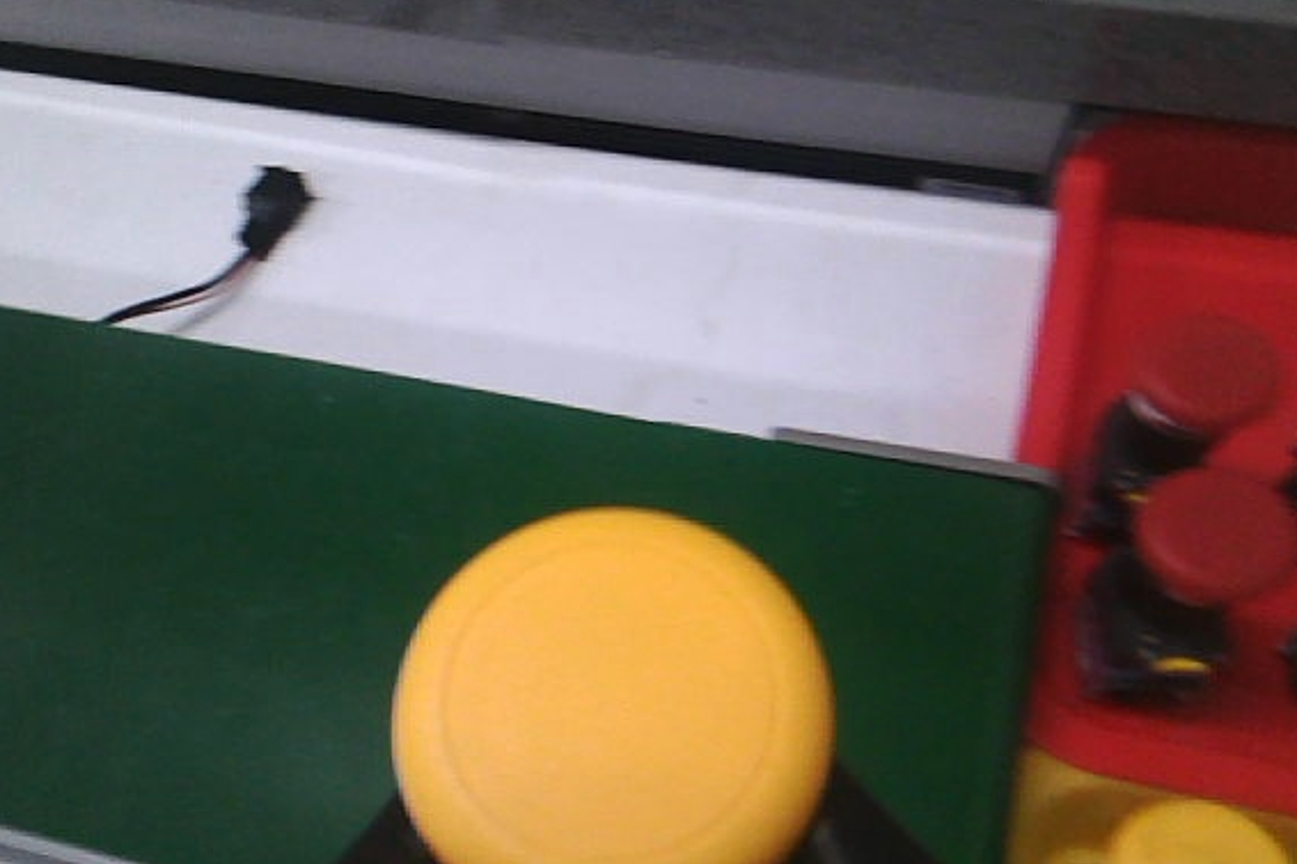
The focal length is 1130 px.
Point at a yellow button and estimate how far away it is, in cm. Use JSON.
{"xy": [612, 718], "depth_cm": 8.5}
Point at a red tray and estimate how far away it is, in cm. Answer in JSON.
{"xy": [1183, 216], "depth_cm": 42.3}
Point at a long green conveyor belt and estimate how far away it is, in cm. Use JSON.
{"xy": [166, 553], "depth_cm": 31.3}
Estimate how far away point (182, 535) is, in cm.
31.6
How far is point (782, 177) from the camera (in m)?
0.462
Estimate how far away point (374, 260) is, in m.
0.459
